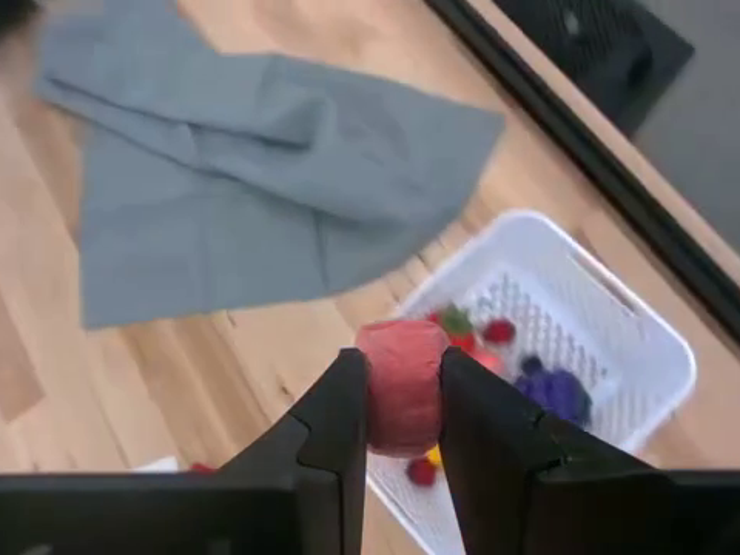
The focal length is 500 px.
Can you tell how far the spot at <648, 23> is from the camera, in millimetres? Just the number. 1244
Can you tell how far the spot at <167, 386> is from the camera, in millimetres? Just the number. 421
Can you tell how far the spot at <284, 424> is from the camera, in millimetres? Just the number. 70
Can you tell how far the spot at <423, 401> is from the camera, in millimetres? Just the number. 96
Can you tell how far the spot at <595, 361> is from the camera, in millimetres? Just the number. 374
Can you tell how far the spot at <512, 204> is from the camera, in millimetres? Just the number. 416
